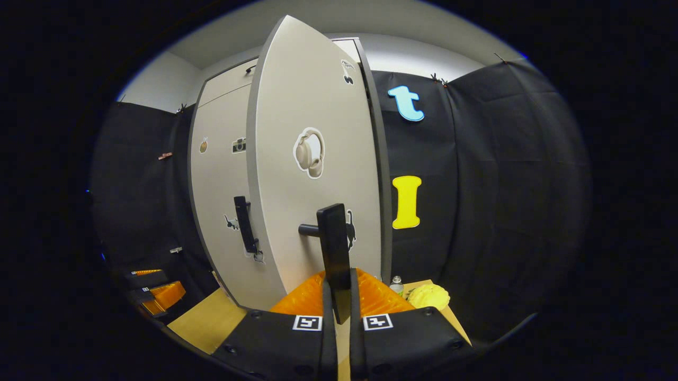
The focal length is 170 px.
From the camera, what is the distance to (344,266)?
4.98 inches

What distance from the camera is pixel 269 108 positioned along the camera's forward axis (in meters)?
0.123

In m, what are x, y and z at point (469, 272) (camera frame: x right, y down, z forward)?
(0.755, 0.512, 0.661)

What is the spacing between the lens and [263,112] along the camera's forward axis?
0.118 m

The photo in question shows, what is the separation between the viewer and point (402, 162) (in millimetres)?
790

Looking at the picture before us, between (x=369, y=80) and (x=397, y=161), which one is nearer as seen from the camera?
(x=369, y=80)

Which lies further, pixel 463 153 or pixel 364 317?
pixel 463 153

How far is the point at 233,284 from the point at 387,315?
1.872 feet

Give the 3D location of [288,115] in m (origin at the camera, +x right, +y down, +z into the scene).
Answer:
(-0.049, -0.088, 0.142)

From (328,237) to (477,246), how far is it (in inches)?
38.35

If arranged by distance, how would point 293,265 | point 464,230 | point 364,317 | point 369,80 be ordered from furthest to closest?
1. point 464,230
2. point 369,80
3. point 293,265
4. point 364,317

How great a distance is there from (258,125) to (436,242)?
3.238ft

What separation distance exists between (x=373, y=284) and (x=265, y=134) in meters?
0.161

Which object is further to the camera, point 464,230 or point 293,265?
point 464,230

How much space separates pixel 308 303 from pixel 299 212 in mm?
91

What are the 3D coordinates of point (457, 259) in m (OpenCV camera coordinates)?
(0.691, 0.429, 0.747)

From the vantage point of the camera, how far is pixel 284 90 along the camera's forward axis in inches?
5.20

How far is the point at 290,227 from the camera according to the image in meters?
0.141

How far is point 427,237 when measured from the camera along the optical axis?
2.643ft

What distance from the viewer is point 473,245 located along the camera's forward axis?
676 mm

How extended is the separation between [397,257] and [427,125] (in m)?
0.847

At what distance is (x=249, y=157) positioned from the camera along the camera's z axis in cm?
11.8

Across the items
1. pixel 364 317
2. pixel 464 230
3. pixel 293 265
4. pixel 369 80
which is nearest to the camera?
pixel 364 317
